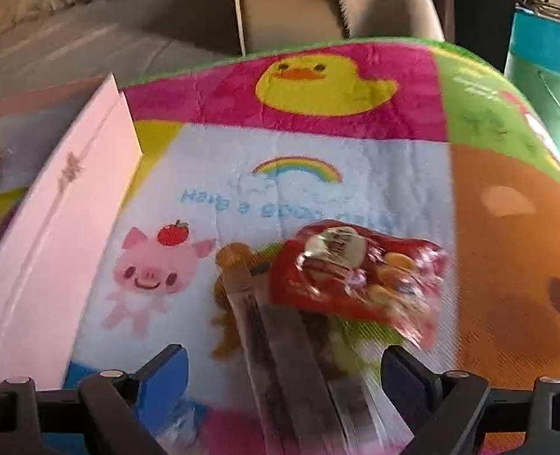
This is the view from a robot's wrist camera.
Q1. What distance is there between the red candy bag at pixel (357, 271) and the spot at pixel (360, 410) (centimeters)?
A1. Roughly 6.0cm

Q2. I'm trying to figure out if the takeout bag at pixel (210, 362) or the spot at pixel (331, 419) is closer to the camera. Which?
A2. No takeout bag in view

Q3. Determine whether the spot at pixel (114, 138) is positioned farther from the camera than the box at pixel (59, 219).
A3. Yes

